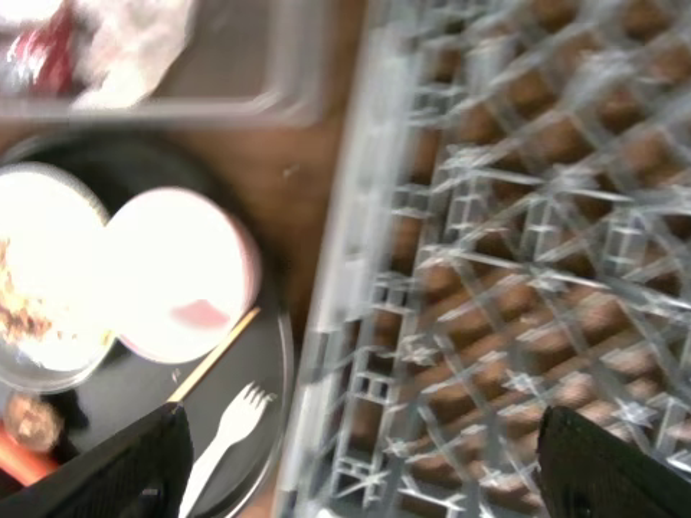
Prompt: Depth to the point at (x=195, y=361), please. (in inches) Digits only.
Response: 15.4

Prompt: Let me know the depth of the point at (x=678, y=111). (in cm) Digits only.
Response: 27.1

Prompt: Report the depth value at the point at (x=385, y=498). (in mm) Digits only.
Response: 287

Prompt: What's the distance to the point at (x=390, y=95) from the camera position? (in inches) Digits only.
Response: 10.7

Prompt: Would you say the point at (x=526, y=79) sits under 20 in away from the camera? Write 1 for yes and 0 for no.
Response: 1

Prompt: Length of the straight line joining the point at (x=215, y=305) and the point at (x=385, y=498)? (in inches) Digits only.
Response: 7.1

